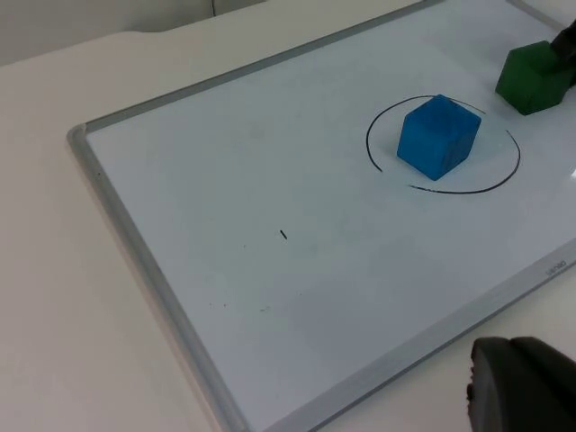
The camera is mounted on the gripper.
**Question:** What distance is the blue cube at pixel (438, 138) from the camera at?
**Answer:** 487 mm.

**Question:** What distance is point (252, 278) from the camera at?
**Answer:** 453 mm.

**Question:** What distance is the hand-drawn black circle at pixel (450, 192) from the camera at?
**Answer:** 514 mm.

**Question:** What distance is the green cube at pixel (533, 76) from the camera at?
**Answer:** 564 mm.

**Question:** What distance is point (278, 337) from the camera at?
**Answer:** 419 mm.

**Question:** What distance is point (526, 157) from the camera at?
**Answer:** 543 mm.

